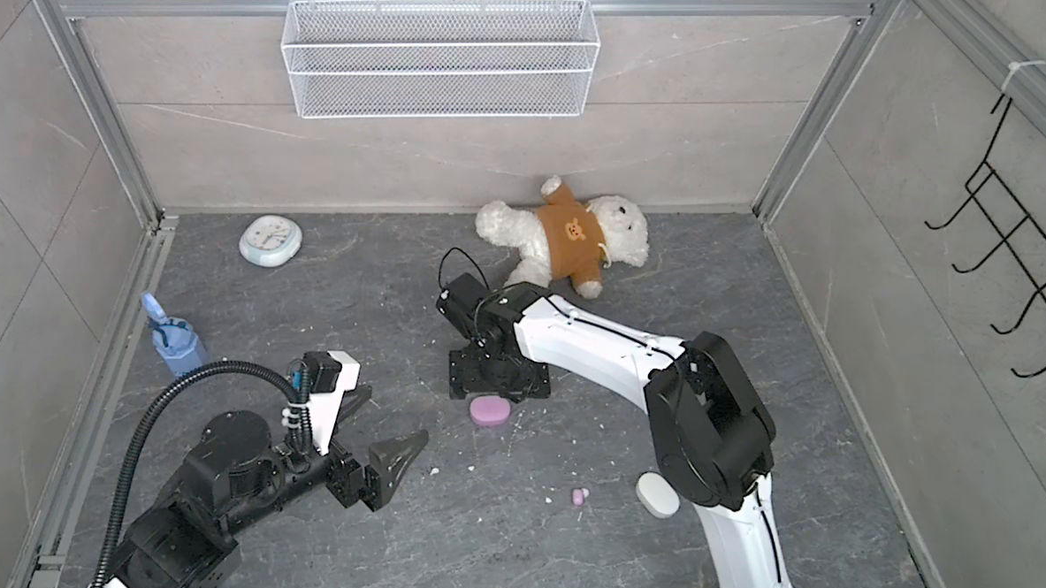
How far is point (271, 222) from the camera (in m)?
1.17
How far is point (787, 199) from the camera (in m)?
1.22
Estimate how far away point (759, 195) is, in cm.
125.1
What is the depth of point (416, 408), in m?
0.97
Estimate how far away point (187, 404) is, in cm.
97.7
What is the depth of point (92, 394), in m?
1.04
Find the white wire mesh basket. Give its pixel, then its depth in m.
(335, 42), 0.939 m
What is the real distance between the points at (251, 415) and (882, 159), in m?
0.99
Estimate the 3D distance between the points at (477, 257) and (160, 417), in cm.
74.3
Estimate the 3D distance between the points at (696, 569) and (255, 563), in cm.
56.7
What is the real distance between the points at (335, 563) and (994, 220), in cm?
91.3
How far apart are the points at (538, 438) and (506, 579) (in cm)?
20.2
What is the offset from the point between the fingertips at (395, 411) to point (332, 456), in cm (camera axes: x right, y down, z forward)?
-5.4, 2.1, -9.2
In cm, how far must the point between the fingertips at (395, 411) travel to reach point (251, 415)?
18.5
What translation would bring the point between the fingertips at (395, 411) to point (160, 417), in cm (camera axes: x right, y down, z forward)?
-17.0, -4.0, -20.0
